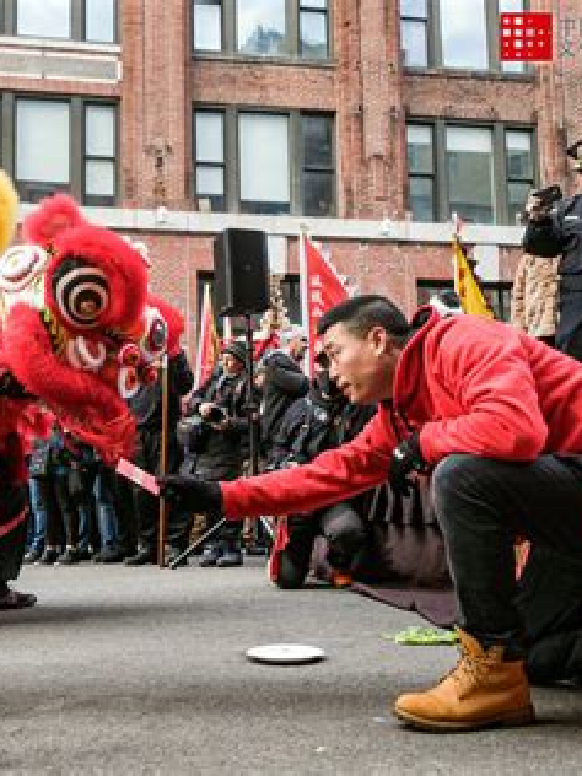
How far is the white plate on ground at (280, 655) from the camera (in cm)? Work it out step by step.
Edges: (244, 654), (326, 654)
Physical size ≈ 27.7 cm
Size in pixels = 326 - 244 = 82 px
Focal length ≈ 1040 px
Depth = focal length · physical size / size in pixels = 1040 · 27.7 / 82 = 351.3 cm
